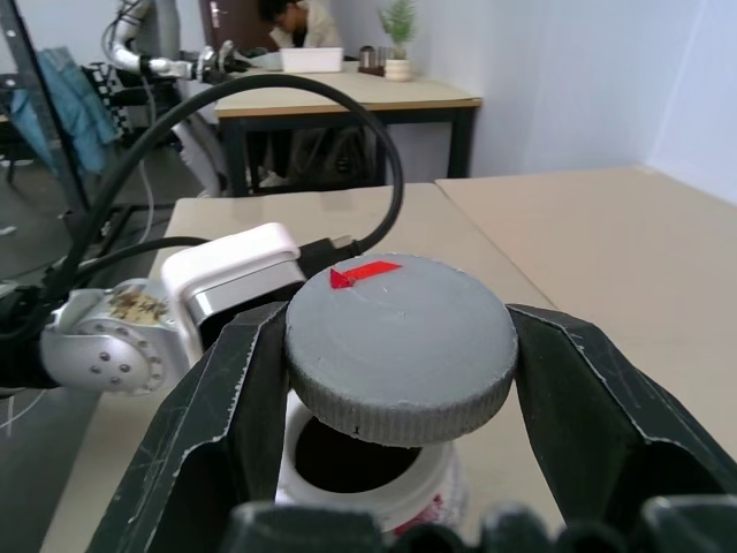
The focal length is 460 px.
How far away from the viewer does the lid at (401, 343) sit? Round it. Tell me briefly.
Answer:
Looking through the camera, the lid at (401, 343) is about 0.09 m away.
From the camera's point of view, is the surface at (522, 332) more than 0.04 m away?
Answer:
Yep
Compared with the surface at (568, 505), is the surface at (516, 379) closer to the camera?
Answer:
Nope
